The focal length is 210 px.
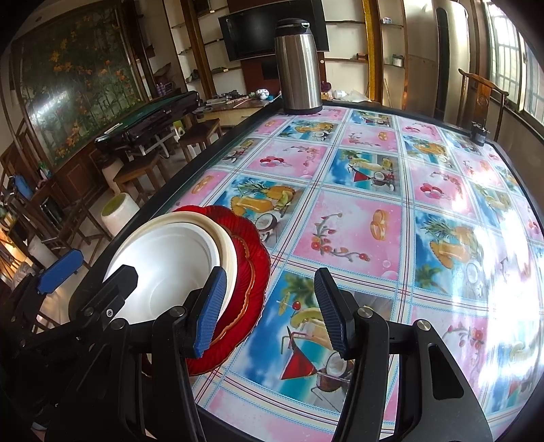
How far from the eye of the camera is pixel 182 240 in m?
0.20

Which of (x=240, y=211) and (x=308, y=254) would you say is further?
(x=240, y=211)

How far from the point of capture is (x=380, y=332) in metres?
0.06

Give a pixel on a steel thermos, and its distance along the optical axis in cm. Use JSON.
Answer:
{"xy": [298, 66], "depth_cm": 47.1}

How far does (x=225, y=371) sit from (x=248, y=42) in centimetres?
278.9

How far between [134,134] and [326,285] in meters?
1.71

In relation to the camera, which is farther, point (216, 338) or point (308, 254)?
point (308, 254)

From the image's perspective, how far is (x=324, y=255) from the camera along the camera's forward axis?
0.770ft

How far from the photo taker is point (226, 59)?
2.12 metres

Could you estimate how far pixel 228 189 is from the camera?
0.35 meters

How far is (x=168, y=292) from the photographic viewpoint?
19.7 centimetres

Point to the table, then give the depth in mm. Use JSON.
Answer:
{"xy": [357, 218], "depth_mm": 264}

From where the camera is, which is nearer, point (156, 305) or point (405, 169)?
point (156, 305)

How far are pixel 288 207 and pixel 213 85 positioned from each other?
3.03 m

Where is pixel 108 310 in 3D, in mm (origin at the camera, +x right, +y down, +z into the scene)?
(-89, 48, 82)

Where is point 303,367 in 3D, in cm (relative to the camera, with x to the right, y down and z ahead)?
(3.1, 13.1, 15.5)

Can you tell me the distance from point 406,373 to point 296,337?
5.49 inches

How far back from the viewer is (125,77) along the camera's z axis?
196.9cm

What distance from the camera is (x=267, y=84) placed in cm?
223.2
